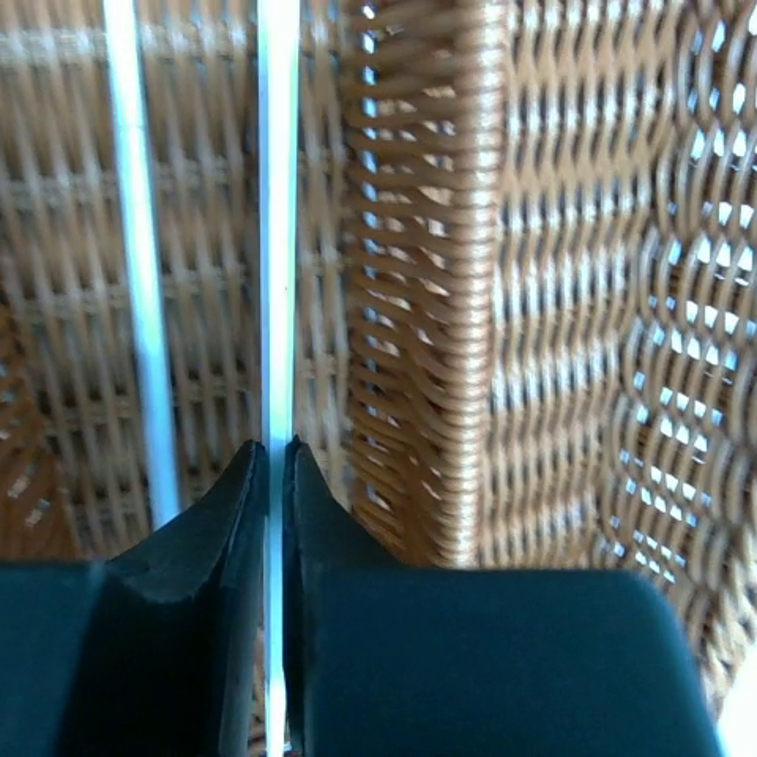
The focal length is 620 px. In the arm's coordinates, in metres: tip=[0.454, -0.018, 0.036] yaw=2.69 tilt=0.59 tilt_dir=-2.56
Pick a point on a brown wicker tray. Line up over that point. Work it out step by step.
Brown wicker tray: pixel (429, 284)
Spot straight below the gripper: (260, 430)
Offset right in the picture ≈ 0.023 m
Offset up in the picture ≈ 0.046 m
Picture right, in the arm's axes = (cos(yaw), sin(yaw)) = (cos(2.69), sin(2.69)) = (-0.900, 0.436)
Picture up, in the arm's axes = (-sin(yaw), cos(yaw)) = (-0.436, -0.900)
Move = offset right * picture right + offset up * picture up = 0.023 * (-0.900, 0.436) + 0.046 * (-0.436, -0.900) = (-0.041, -0.031) m
Goal = tip + move = (0.454, -0.018) + (-0.041, -0.031) = (0.413, -0.049) m
Distance to move = sqrt((-0.041)^2 + (-0.031)^2) = 0.051 m
Lined up to begin with (within 0.02 m)? 0.051 >= 0.02, so no
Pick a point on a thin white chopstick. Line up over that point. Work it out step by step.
Thin white chopstick: pixel (278, 190)
Spot straight below the gripper: (260, 430)
Offset right in the picture ≈ 0.003 m
Offset up in the picture ≈ 0.061 m
Picture right, in the arm's axes = (cos(yaw), sin(yaw)) = (cos(2.69), sin(2.69)) = (-0.900, 0.436)
Picture up, in the arm's axes = (-sin(yaw), cos(yaw)) = (-0.436, -0.900)
Move = offset right * picture right + offset up * picture up = 0.003 * (-0.900, 0.436) + 0.061 * (-0.436, -0.900) = (-0.029, -0.054) m
Goal = tip + move = (0.454, -0.018) + (-0.029, -0.054) = (0.425, -0.072) m
Distance to move = sqrt((-0.029)^2 + (-0.054)^2) = 0.061 m
Lined up to begin with (within 0.02 m)? 0.061 >= 0.02, so no
